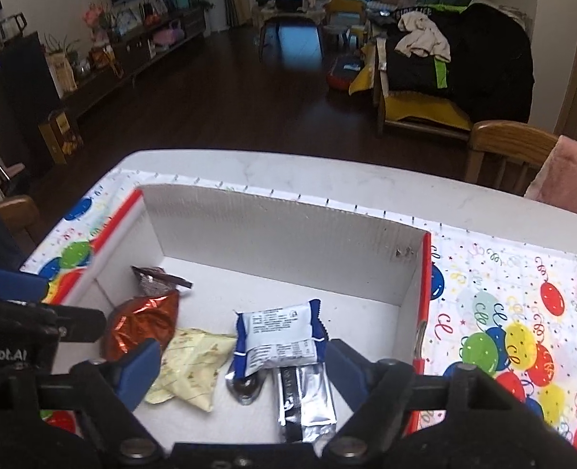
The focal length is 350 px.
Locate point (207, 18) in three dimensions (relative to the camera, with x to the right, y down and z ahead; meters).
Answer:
(-0.938, -2.790, 3.889)

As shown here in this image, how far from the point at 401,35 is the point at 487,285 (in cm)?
166.1

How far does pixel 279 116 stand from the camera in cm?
220.3

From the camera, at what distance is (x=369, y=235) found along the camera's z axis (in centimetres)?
30.8

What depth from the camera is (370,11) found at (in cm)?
226.0

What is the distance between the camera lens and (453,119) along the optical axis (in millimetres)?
1750

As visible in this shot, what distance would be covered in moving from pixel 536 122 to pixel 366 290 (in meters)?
2.11

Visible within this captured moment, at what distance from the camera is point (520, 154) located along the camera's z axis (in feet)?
2.08

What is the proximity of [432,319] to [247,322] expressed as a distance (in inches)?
7.55

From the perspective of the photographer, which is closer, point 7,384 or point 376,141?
point 7,384

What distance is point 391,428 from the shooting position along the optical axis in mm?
63

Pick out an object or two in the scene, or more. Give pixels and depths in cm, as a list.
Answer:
- white box [281,228]: 33.3 cm
- brown wrapper [156,283]: 34.3 cm
- pale yellow packet [195,362]: 27.9 cm
- copper foil bag [142,326]: 28.6 cm
- blue-edged white packet [281,336]: 29.7 cm
- silver bar wrapper [302,400]: 27.2 cm

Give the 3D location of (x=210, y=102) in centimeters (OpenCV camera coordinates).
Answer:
(-54.4, -96.9, 243.4)

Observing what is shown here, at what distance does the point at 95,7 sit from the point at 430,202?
3.34 meters

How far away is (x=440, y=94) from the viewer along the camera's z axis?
1.64m

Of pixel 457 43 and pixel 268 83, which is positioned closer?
pixel 457 43

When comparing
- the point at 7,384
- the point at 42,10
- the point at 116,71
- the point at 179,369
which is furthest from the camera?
the point at 116,71

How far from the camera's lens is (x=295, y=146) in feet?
6.36
